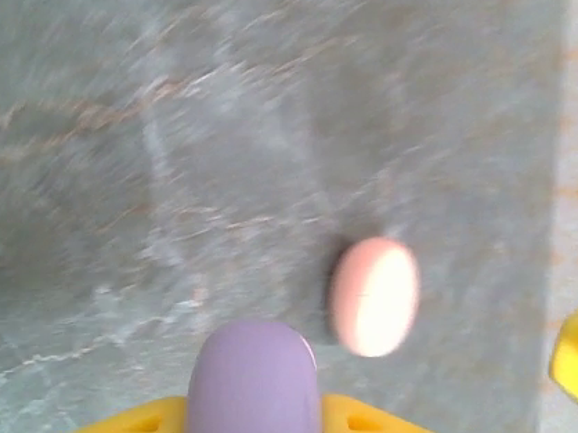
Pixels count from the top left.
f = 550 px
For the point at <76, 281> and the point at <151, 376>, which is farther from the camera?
The point at <151, 376>

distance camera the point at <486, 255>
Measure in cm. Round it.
About 39 cm

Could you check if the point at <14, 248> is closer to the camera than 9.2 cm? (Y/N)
N

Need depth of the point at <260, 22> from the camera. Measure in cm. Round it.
About 18 cm

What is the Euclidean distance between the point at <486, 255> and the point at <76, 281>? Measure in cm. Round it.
About 32 cm

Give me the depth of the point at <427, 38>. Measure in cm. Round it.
About 28 cm

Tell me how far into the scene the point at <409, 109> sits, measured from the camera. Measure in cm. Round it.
About 27 cm

